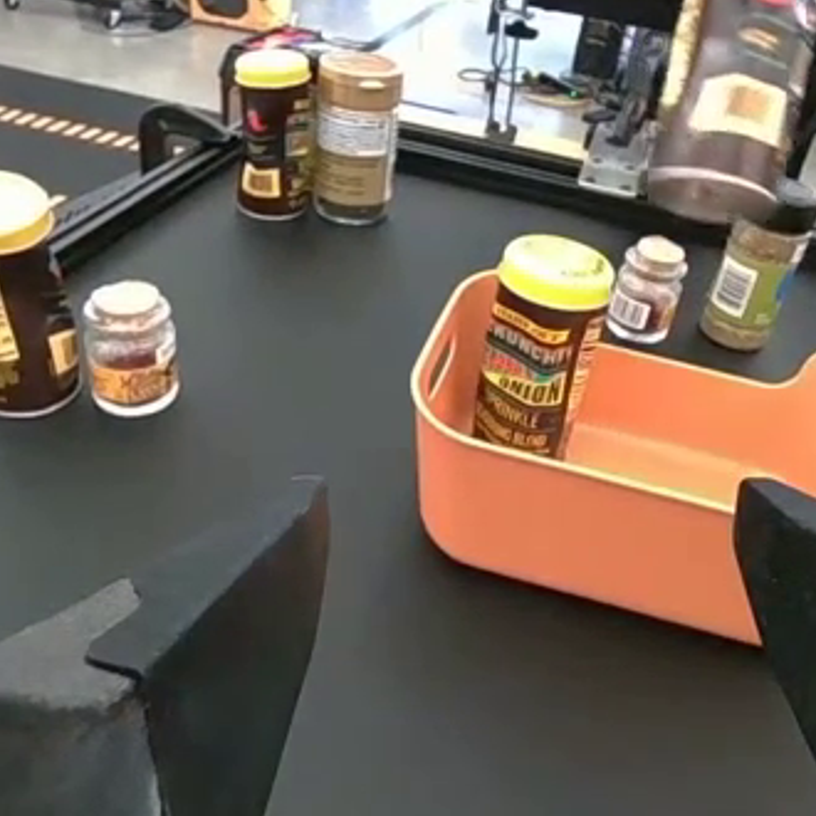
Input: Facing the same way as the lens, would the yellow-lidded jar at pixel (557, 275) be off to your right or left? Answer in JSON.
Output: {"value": "right"}
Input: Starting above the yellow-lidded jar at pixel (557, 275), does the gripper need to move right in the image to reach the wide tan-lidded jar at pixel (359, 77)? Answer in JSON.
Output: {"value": "no"}
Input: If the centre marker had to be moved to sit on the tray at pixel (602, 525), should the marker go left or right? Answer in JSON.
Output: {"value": "right"}
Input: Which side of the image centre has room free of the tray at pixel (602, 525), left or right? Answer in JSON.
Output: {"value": "left"}
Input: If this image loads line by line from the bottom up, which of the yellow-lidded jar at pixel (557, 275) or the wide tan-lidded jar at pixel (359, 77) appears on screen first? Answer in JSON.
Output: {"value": "the yellow-lidded jar"}
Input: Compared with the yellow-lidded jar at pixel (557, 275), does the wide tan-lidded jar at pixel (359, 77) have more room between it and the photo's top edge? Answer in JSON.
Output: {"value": "no"}
